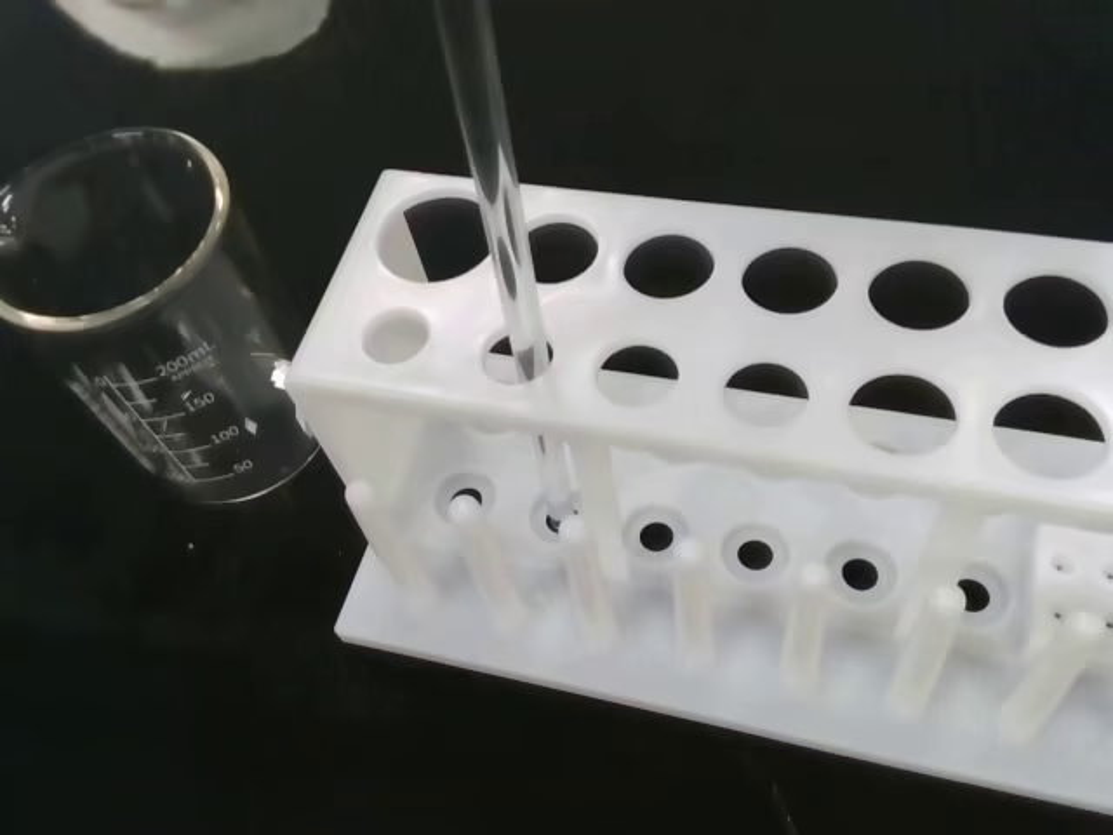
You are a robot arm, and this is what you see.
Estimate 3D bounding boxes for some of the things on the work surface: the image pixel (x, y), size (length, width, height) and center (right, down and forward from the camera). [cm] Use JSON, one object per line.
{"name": "white object", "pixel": [1056, 668], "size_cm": [0.9, 0.8, 6.5], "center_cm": [10.9, 6.2, 24.1]}
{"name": "white object", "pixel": [924, 656], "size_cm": [0.9, 0.9, 6.7], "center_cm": [8.4, 5.7, 24.7]}
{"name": "white object", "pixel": [693, 595], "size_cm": [0.9, 0.9, 6.4], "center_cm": [3.4, 4.9, 26.2]}
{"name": "white object", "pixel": [802, 649], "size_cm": [1.0, 0.8, 6.2], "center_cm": [5.9, 5.4, 25.6]}
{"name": "white object", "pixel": [484, 555], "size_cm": [1.0, 0.9, 6.5], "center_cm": [-1.6, 4.1, 27.5]}
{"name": "white object", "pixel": [593, 606], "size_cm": [0.9, 0.9, 6.5], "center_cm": [1.0, 4.5, 26.7]}
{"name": "white object", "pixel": [409, 571], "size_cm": [0.9, 0.6, 7.0], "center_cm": [-4.1, 3.7, 27.8]}

